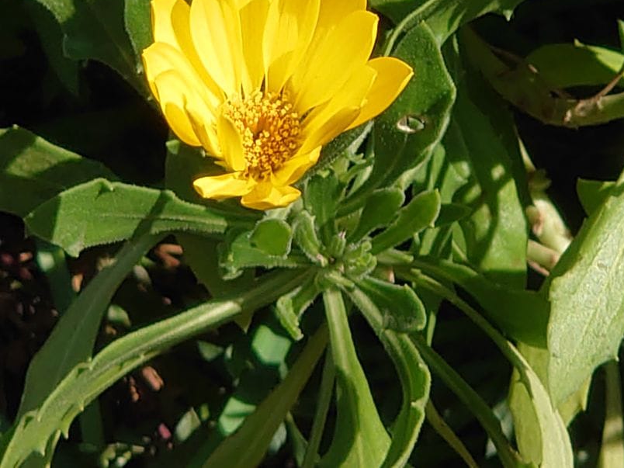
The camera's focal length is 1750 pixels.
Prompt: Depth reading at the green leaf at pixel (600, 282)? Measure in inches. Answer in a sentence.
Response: It's roughly 14.5 in from the lens.

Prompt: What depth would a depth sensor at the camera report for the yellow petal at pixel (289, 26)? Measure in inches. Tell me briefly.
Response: Around 14.2 in.

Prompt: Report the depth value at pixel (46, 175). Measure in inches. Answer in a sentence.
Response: I'd say 15.3 in.

